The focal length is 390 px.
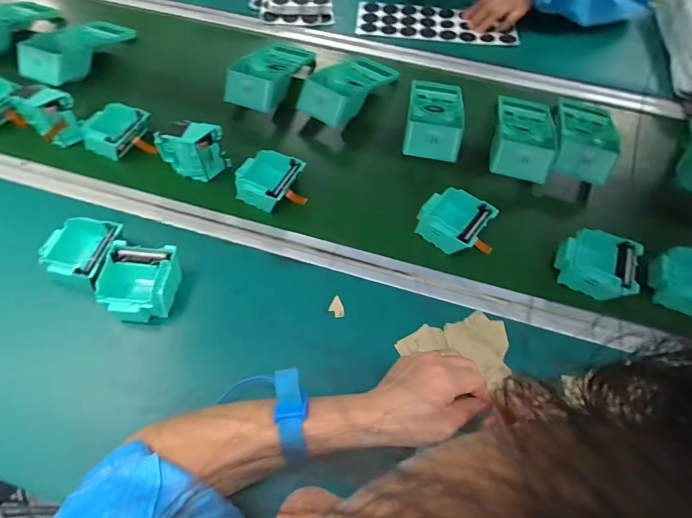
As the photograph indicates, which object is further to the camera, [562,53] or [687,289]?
[562,53]

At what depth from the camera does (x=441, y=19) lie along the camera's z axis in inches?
29.67

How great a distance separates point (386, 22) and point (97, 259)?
0.65m

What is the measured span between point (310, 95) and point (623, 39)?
62.0 cm

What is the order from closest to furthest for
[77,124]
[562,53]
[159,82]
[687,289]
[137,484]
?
[137,484] < [687,289] < [77,124] < [159,82] < [562,53]

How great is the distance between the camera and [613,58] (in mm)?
768

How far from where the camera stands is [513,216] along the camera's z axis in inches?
22.95

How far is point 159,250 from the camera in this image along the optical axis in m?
0.45

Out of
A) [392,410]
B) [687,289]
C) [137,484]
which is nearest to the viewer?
[137,484]

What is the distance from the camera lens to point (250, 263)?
49.0 cm

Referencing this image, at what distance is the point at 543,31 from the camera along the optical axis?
98.2cm

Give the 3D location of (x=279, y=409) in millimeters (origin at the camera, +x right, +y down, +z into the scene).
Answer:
(-55, 124, 325)

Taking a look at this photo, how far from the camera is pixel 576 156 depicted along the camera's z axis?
21.67 inches

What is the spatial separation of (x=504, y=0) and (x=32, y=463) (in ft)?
3.05

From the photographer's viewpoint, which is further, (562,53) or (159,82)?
(562,53)

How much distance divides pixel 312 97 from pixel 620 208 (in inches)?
20.31

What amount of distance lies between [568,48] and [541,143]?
1.718ft

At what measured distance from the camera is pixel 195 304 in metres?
0.46

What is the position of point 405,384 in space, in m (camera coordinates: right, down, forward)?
(0.050, 0.106, 0.331)

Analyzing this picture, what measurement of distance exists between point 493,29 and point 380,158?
0.40 metres

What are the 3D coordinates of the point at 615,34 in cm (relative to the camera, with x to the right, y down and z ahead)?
(52.7, -43.8, 76.7)

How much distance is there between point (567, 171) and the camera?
577 millimetres

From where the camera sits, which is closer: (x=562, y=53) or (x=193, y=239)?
(x=193, y=239)
